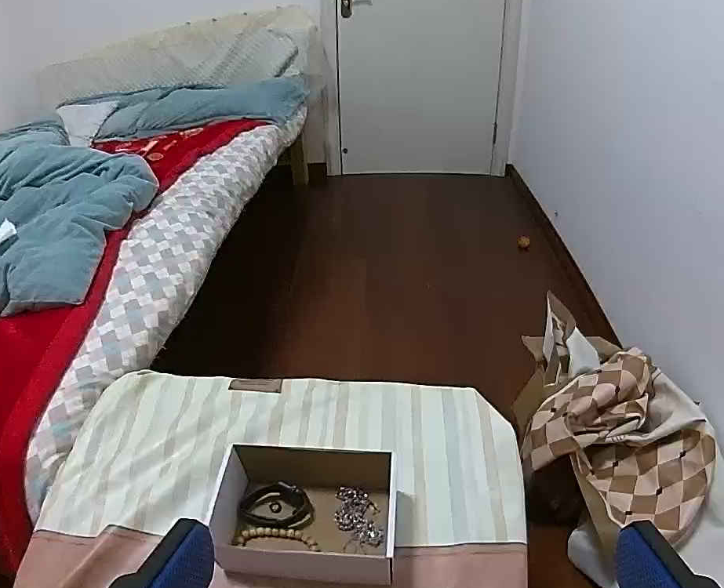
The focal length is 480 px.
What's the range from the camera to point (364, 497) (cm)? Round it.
~50 centimetres

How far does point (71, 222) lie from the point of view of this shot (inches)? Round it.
~34 inches

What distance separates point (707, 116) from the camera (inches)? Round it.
~31 inches

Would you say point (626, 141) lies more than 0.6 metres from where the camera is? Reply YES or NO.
YES

